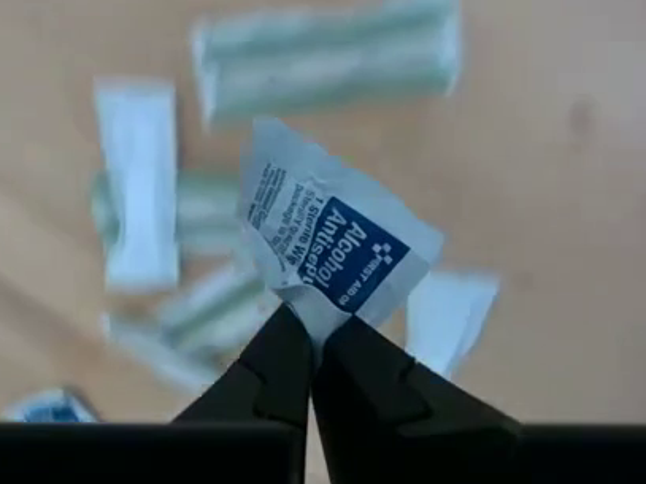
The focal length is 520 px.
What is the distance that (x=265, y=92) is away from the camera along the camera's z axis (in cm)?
18.1

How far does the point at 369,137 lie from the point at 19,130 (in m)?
0.139

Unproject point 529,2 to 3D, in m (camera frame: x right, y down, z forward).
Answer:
(0.064, -0.075, 0.167)

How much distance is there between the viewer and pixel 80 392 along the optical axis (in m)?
0.254

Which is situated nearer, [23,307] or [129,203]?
[129,203]

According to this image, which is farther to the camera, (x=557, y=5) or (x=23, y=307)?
(x=23, y=307)

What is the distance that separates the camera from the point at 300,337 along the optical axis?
0.277ft

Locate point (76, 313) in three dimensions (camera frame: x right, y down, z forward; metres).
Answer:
(-0.116, 0.034, 0.232)

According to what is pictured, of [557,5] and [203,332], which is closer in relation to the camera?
[557,5]

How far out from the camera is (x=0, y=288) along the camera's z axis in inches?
9.01

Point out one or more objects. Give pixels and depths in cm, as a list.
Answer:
- blue label [332,242]: 9.1 cm
- blue-labelled packet [303,303]: 9.3 cm

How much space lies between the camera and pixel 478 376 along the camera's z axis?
23.1cm

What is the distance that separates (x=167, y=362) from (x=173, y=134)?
10.6cm

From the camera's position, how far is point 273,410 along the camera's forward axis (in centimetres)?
6.1

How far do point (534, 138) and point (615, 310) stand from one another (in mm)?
78

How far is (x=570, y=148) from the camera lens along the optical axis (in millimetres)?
186

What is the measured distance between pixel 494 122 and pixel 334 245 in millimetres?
116

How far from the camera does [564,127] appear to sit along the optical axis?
18.3 centimetres
